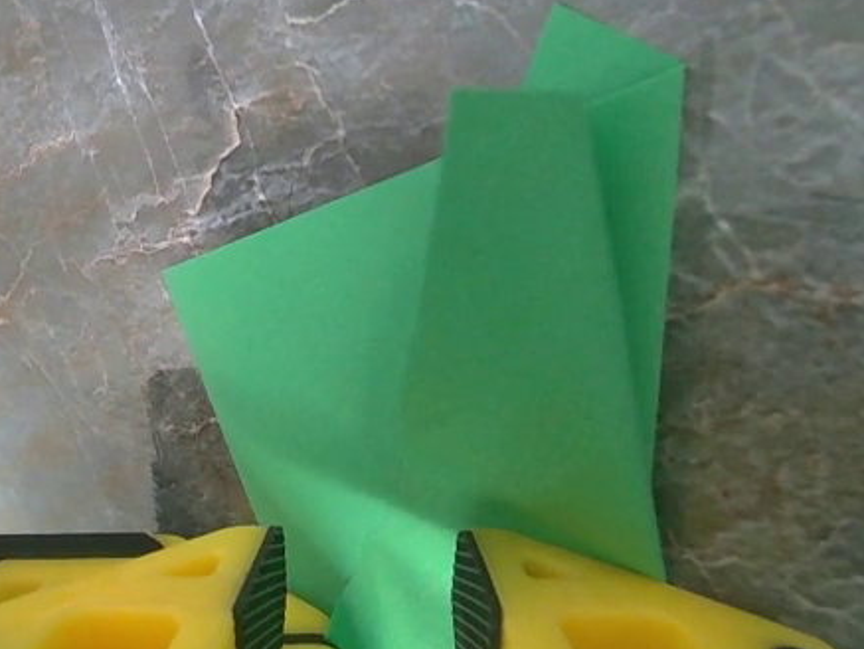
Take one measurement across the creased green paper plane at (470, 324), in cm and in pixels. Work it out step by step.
Actual size ≈ 4.7 cm
Opposite edges: (378, 187), (634, 568)
Apparent size = √((634 - 378)² + (568 - 187)²) = 459 px
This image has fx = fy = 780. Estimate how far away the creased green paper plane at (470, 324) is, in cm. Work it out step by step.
Depth = focal length · actual size / apparent size = 780 · 4.7 / 459 = 8.0 cm
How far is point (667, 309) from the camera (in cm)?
6.8
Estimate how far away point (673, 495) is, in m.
0.07
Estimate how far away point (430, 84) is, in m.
0.08
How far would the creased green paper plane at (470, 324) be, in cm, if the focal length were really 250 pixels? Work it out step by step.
Depth = focal length · actual size / apparent size = 250 · 4.7 / 459 = 2.6 cm
